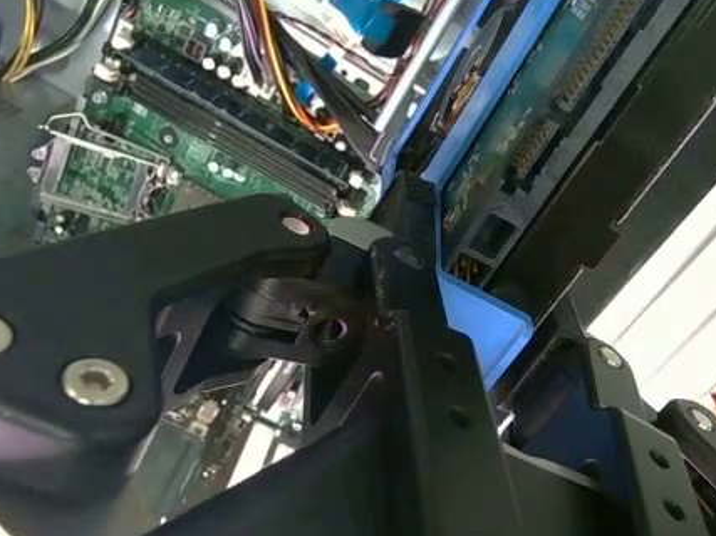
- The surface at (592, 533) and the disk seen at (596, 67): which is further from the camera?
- the disk seen at (596, 67)
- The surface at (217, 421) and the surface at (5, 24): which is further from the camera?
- the surface at (217, 421)
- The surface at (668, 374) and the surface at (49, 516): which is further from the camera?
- the surface at (668, 374)
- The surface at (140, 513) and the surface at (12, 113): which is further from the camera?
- the surface at (12, 113)
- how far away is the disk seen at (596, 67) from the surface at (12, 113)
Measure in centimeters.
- 34.2 cm
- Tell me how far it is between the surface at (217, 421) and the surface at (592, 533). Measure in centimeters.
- 41.7 cm
